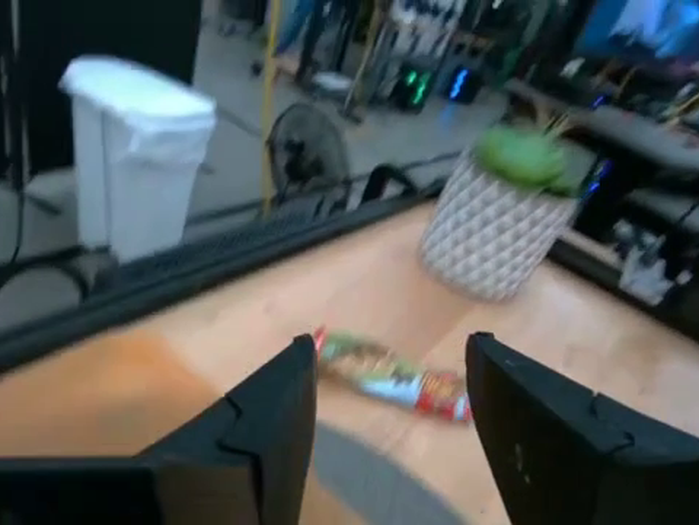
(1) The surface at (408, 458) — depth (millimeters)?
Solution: approximately 306 millimeters
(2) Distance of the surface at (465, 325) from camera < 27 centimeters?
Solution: nope
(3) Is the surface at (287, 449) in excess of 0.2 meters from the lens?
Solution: nope
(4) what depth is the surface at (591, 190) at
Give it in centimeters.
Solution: approximately 101.6 centimeters
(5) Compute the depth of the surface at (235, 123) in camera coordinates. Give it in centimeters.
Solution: approximately 314.1 centimeters
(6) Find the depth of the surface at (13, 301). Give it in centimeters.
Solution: approximately 129.8 centimeters
